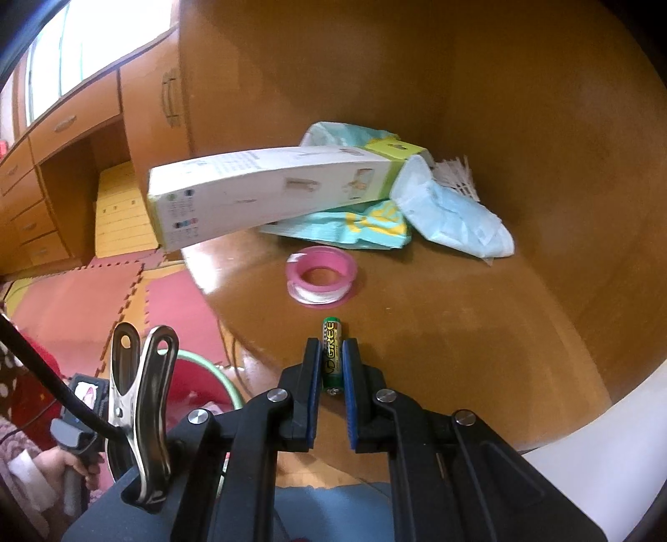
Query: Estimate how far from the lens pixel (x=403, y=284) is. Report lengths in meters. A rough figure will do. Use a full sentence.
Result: The depth of pixel (x=403, y=284) is 0.18 metres.
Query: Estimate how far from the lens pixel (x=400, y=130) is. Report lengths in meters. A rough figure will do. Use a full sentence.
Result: The depth of pixel (x=400, y=130) is 0.33 metres.
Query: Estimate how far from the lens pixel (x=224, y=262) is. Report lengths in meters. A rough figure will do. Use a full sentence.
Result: The depth of pixel (x=224, y=262) is 0.19 metres.
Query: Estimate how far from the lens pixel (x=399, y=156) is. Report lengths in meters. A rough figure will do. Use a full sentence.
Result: The depth of pixel (x=399, y=156) is 0.20 metres.
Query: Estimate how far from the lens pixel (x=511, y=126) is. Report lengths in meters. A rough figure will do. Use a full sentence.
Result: The depth of pixel (x=511, y=126) is 0.19 metres.
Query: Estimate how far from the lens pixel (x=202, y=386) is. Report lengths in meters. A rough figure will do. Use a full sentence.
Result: The depth of pixel (x=202, y=386) is 0.38 metres.
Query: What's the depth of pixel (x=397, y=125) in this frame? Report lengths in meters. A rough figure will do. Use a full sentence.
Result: Pixel (x=397, y=125) lies at roughly 0.33 metres from the camera.
